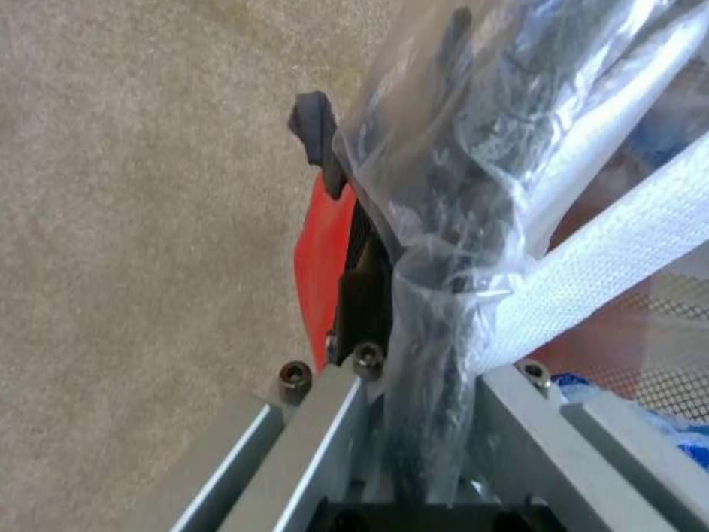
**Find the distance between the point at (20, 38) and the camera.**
38.6 cm

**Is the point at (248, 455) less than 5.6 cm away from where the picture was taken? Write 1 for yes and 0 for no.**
0

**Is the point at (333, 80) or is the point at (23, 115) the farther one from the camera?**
the point at (333, 80)

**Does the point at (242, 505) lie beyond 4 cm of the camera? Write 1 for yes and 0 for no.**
1

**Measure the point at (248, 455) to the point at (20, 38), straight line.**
50.3 cm

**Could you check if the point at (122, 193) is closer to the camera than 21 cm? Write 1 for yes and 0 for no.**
0

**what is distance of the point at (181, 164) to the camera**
43.7 cm

